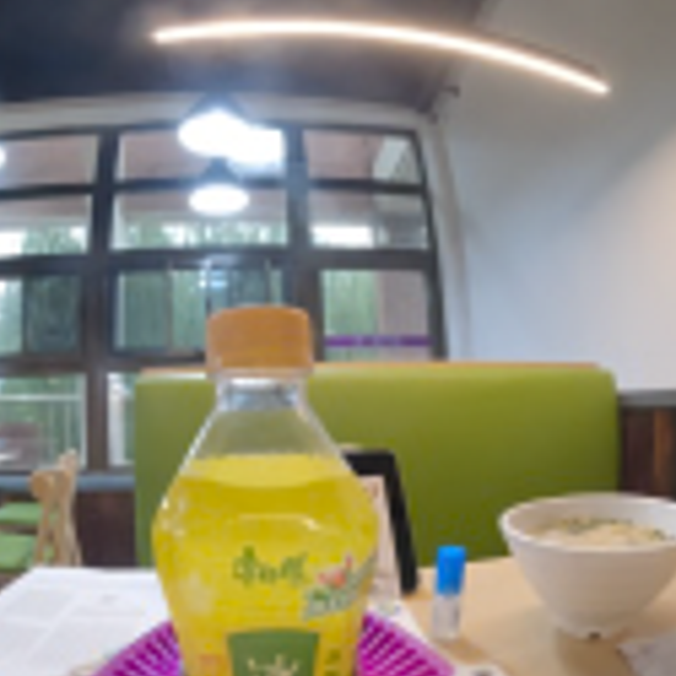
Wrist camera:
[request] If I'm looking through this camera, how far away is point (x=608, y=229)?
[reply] 1469 millimeters
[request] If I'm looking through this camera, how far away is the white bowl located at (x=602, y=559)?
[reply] 270 millimeters
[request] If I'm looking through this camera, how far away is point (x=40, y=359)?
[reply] 2616 millimeters
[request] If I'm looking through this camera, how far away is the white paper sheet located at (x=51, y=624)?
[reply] 327 millimeters
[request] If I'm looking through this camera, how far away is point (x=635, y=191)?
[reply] 1281 millimeters
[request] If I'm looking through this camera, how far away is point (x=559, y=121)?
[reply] 1679 millimeters
